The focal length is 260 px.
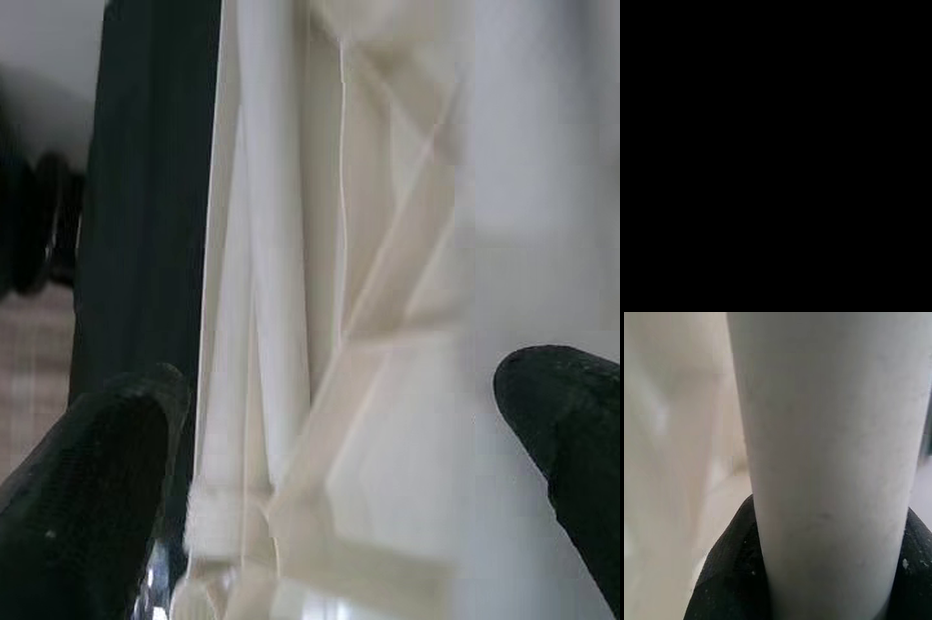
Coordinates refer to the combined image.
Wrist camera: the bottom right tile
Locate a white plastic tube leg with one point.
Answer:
(834, 459)

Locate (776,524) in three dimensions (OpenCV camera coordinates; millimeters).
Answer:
(0, 12, 54)

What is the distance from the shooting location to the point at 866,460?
0.049 metres

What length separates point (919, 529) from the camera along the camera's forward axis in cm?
6.4

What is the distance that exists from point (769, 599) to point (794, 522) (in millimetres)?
24

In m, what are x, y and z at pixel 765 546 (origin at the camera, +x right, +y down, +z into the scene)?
(-0.003, 0.018, 0.059)

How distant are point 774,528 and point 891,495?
2.5 centimetres

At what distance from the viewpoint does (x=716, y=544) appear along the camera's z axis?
0.227 feet

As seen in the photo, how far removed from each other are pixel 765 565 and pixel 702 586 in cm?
1.4

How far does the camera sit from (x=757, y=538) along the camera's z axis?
0.213 ft

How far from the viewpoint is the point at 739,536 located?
0.067 m

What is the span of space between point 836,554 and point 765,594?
21 millimetres

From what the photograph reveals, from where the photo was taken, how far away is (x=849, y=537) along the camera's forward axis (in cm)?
5.1

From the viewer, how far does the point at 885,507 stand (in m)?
0.051

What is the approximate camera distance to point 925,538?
6.2 centimetres
